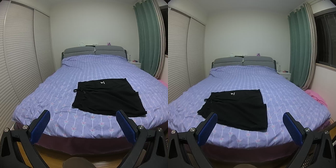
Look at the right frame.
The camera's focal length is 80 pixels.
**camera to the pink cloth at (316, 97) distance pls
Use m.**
1.202 meters

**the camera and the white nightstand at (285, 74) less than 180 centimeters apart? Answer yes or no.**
No

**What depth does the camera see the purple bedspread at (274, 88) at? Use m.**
0.976 meters

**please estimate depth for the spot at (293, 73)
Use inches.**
85.7 inches

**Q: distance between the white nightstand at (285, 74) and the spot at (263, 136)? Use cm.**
230.6 centimeters

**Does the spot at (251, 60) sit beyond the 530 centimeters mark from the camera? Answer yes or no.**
No

